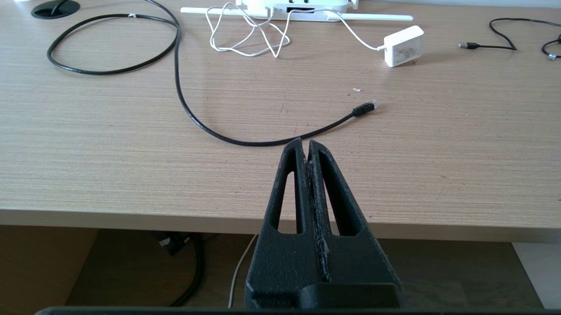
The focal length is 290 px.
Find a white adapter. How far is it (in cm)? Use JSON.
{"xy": [404, 42], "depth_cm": 47.6}
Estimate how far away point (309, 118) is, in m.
0.425
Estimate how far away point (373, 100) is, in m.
0.452
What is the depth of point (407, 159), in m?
0.380
